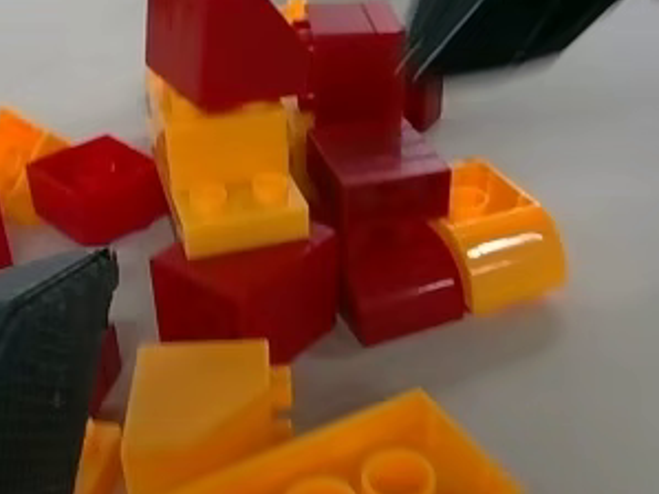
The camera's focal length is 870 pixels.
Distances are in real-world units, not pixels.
A straight line from the spot at pixel x=527, y=384 to the spot at pixel x=210, y=129 would be 10.1cm long.
A straight line from the spot at pixel x=69, y=146 to the spot at pixel x=247, y=148 would be 8.0cm long.
A straight line from the spot at pixel x=230, y=40 to the spot at pixel x=175, y=175 would be 3.7cm long.
Of the spot at pixel x=175, y=175 and the spot at pixel x=69, y=146, the one with the larger depth is the spot at pixel x=69, y=146.
Seen from the camera, the spot at pixel x=247, y=148 lies at a depth of 21.8cm.
